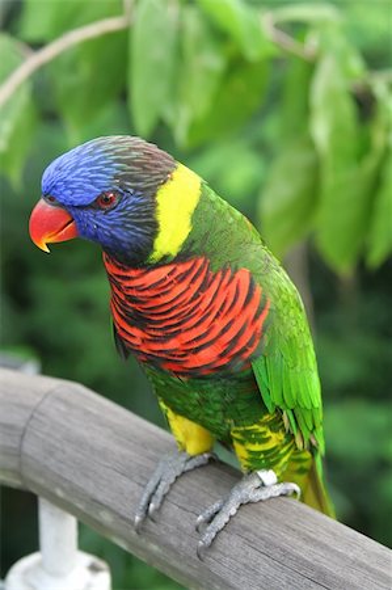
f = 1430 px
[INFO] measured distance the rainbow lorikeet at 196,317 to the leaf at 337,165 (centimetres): 25.2
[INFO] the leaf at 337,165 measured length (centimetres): 13.9
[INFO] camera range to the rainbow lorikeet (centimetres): 68.8
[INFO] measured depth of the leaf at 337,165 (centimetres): 90.4
